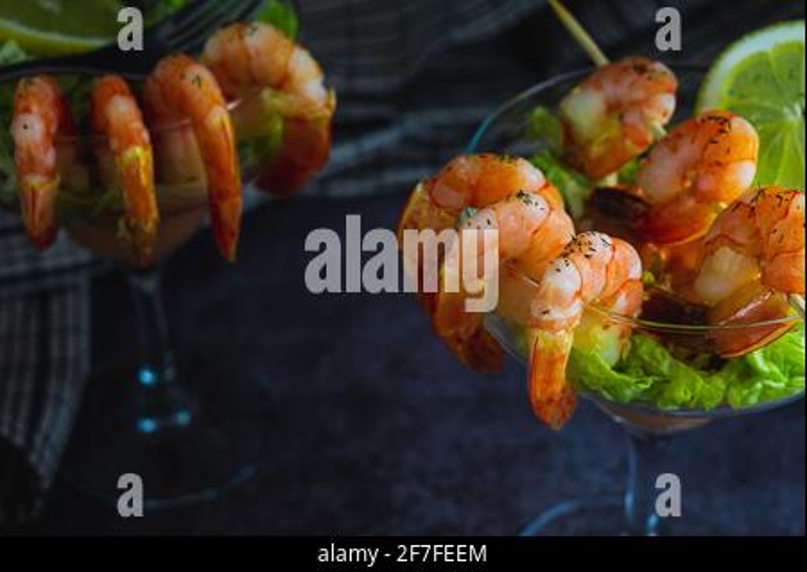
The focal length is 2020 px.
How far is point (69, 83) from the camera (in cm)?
68.3
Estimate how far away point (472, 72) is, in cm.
91.6
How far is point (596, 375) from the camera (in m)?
0.61
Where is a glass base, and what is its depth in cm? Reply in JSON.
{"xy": [158, 442], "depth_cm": 79.0}
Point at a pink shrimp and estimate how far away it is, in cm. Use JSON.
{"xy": [210, 133], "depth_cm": 65.9}
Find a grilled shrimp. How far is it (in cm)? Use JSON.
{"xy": [449, 208], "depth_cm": 62.2}
